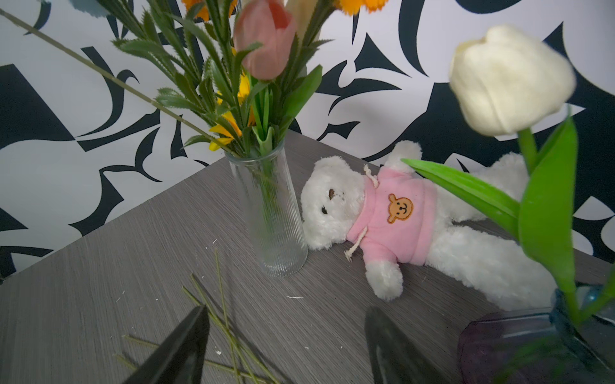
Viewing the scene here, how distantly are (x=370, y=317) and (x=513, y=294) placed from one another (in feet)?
0.746

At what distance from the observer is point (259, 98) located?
6.91 inches

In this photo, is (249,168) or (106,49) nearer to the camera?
(249,168)

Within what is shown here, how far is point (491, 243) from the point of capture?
0.792 feet

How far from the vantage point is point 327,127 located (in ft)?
1.902

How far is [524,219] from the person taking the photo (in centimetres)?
11.7

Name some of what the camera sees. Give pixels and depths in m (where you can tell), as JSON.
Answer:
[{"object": "small dark vase", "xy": [532, 332], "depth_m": 0.158}, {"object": "clear ribbed glass vase", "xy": [270, 213]}]

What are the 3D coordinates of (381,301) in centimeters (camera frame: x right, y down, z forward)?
(11.6, 13.7, 29.1)

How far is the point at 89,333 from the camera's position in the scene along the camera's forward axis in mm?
313

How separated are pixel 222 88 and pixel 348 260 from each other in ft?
0.939

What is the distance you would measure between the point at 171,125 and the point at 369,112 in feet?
1.616

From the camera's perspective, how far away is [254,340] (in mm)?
279

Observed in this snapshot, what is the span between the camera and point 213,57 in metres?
0.135

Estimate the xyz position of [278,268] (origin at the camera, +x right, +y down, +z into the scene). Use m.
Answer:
(-0.026, 0.104, 0.322)

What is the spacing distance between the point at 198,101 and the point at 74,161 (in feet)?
1.655

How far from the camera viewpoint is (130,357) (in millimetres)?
284

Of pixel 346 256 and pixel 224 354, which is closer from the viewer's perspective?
pixel 224 354

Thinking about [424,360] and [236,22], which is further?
[236,22]
